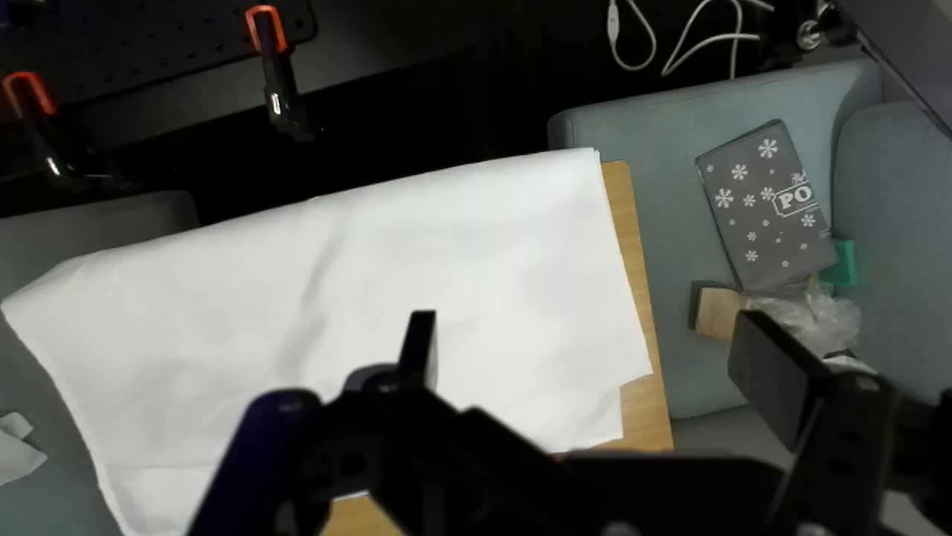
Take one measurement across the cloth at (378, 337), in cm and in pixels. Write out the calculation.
Actual span: about 67.1 cm
Opposite edges: (66, 405), (628, 283)
Apparent span = sqrt((628 - 66)^2 + (405 - 283)^2) = 575 px
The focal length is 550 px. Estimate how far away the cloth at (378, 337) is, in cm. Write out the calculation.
Depth = focal length * actual span / apparent span = 550 * 67.1 / 575 = 64.2 cm
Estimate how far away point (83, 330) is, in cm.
60.5
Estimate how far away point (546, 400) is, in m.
0.70
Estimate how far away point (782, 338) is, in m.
0.14
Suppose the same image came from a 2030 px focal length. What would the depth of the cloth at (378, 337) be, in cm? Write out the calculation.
Depth = focal length * actual span / apparent span = 2030 * 67.1 / 575 = 236.9 cm
